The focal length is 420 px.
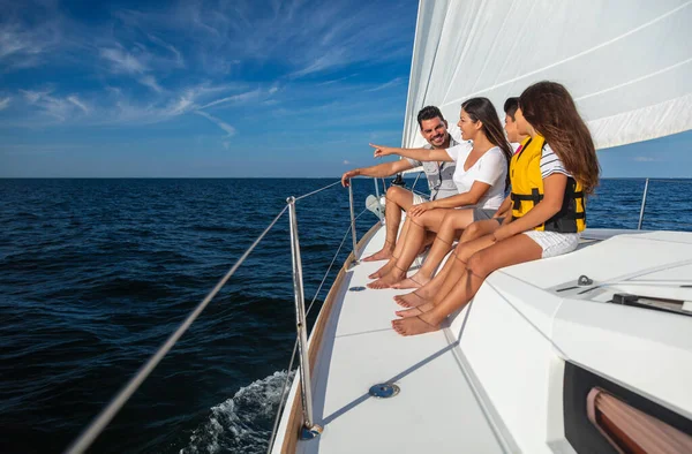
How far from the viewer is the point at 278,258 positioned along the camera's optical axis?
293 inches

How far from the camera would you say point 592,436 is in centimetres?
99

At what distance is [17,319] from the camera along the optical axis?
15.8ft

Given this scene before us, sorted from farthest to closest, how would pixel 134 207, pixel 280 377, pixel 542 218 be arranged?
pixel 134 207
pixel 280 377
pixel 542 218

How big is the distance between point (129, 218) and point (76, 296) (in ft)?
35.3

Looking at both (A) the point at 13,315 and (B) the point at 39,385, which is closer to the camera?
(B) the point at 39,385

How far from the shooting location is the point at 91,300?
17.7 ft

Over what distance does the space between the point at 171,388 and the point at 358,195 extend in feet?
97.3

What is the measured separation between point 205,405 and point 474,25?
3246mm

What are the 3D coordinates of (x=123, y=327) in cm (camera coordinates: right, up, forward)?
(-239, -109, 448)

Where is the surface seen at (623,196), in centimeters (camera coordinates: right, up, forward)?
(1189, 131, 1780)

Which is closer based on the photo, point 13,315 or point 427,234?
point 427,234

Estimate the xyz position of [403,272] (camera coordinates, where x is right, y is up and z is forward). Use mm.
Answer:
(359, -286, 2607)

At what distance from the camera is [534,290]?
133 cm

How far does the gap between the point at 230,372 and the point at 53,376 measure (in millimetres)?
1507

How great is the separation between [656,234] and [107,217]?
1746 centimetres

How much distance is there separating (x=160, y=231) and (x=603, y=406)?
12.2 m

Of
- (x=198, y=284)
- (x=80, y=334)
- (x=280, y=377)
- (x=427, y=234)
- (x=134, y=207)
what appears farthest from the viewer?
(x=134, y=207)

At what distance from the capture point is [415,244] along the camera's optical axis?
8.39 feet

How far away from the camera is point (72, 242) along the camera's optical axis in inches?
386

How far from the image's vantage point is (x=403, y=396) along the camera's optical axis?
4.77ft

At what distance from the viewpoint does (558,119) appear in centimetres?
170

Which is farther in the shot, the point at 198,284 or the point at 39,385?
the point at 198,284
